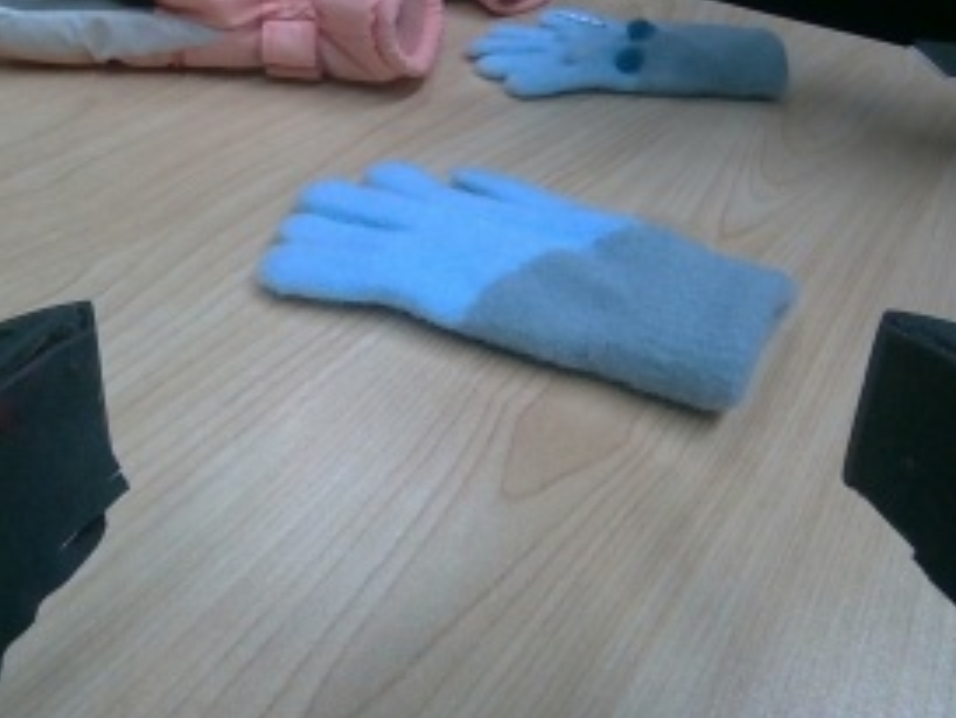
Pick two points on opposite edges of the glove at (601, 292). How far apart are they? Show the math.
True size ≈ 13.2 cm
Opposite edges: (298, 209), (768, 338)
Apparent size = √((768 − 298)² + (338 − 209)²) = 487 px
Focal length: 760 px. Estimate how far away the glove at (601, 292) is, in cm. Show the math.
Distance from the camera = focal length × true size / apparent size = 760 × 13.2 / 487 = 20.6 cm
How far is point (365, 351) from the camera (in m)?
0.189
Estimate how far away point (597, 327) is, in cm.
18.3
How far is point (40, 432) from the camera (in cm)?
7.3
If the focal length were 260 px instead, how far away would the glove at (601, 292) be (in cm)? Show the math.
Distance from the camera = focal length × true size / apparent size = 260 × 13.2 / 487 = 7.0 cm
